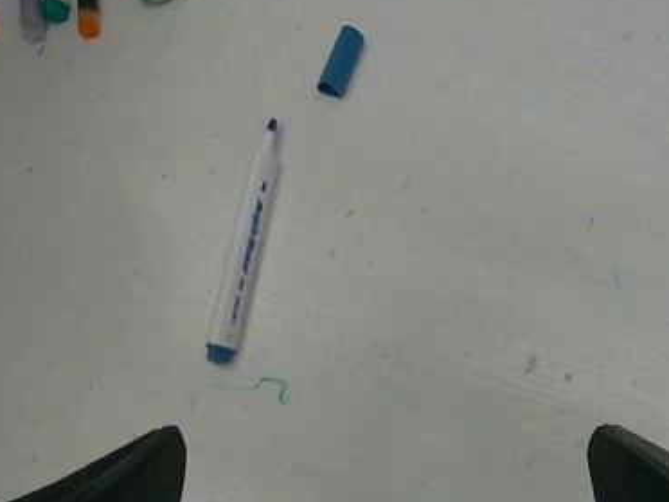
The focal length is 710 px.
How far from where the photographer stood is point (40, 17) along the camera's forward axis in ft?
1.25

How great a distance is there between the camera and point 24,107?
14.66 inches

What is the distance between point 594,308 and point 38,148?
0.27m

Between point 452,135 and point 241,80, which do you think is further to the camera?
point 241,80

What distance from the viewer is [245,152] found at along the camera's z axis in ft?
1.10

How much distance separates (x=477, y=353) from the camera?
281mm

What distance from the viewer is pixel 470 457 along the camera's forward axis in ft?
0.88

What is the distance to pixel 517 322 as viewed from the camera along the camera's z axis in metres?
0.28

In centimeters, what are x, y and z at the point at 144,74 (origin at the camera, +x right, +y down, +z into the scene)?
(-9.1, -8.4, 36.0)

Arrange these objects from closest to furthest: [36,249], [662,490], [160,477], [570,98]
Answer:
1. [662,490]
2. [160,477]
3. [570,98]
4. [36,249]

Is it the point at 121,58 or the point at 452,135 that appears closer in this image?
the point at 452,135

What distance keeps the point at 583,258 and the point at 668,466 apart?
7.08 inches

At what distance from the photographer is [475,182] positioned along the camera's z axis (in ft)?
0.99

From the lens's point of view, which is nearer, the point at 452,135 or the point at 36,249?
the point at 452,135

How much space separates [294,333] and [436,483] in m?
0.09

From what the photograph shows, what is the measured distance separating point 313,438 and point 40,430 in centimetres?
12.6

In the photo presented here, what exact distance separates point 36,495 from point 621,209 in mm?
248

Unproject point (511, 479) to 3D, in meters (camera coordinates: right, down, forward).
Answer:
(0.069, 0.089, 0.263)

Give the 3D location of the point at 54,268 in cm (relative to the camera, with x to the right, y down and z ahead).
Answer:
(-12.9, 0.9, 34.1)

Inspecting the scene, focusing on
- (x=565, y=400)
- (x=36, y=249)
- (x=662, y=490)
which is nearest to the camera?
(x=662, y=490)

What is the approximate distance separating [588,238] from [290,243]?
0.13 m

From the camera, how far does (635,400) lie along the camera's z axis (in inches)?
10.26

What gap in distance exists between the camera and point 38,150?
1.189 ft
